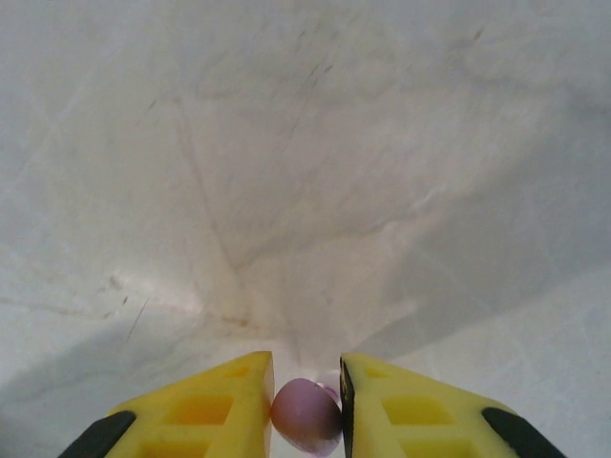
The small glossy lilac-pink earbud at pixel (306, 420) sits 8.5 centimetres from the camera.
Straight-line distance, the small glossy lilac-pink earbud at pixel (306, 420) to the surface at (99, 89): 8.6 centimetres.
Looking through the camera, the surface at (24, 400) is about 10.5 centimetres away.
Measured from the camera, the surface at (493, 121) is 8.8 centimetres away.
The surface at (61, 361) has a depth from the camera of 10.2 centimetres.
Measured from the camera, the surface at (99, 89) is 8.0 centimetres away.
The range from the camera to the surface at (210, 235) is 9.3 centimetres.
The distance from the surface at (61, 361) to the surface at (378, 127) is 10.4 centimetres.
